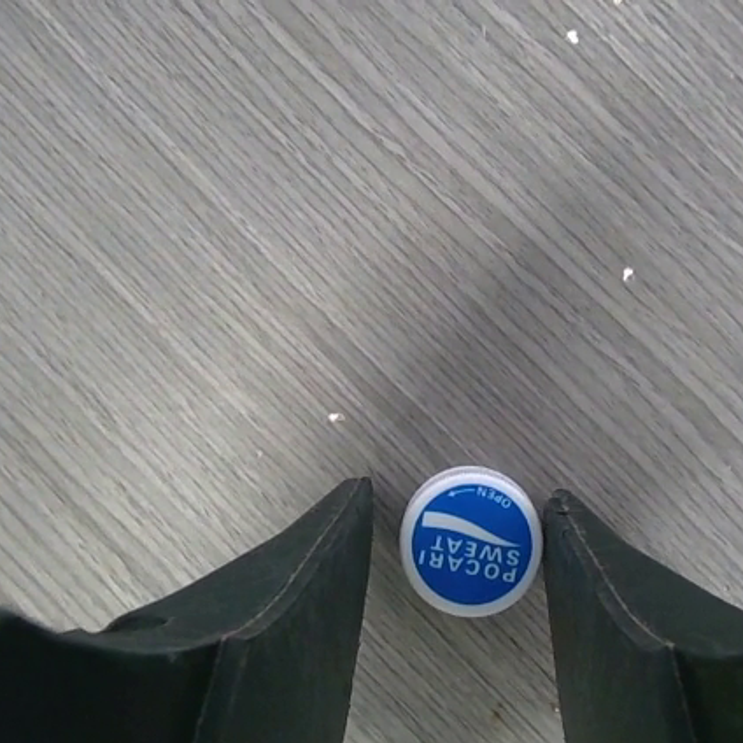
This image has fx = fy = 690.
**Question:** Planning a pinch grasp: is the blue label narrower than the 4.3cm finger gap? Answer yes or no.
**Answer:** Yes

**Question:** Guess how far the blue label is from the lens. Measure in cm.
**Answer:** Approx. 13.6cm

